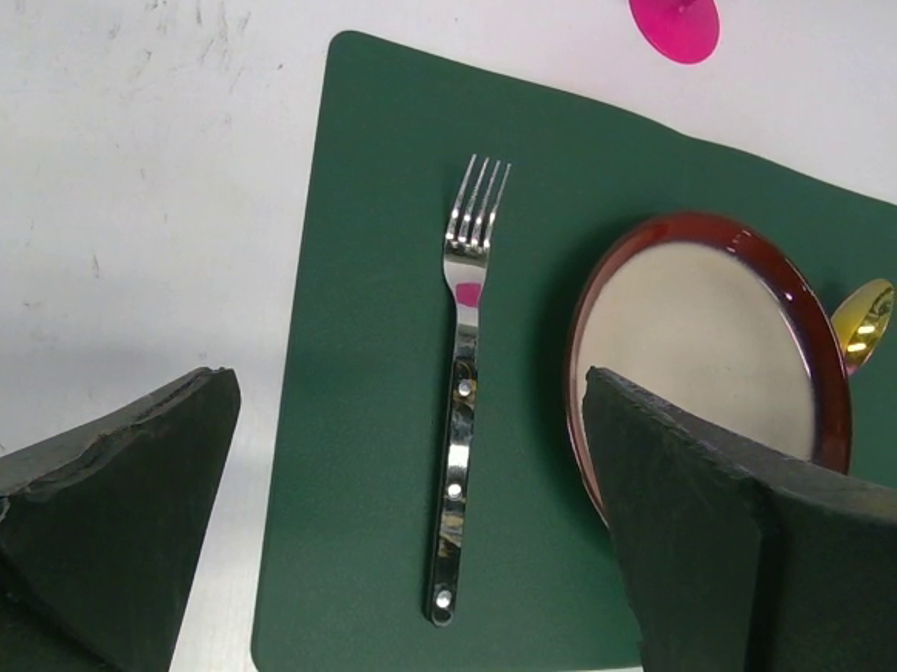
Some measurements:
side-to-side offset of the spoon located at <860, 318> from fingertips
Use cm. right: 27.5
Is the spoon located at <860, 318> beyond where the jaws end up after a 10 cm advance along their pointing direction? yes
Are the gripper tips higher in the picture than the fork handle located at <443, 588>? yes
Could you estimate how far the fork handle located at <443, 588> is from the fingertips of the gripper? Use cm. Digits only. 15.5
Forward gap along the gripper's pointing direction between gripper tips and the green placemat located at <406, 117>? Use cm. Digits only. 18.5
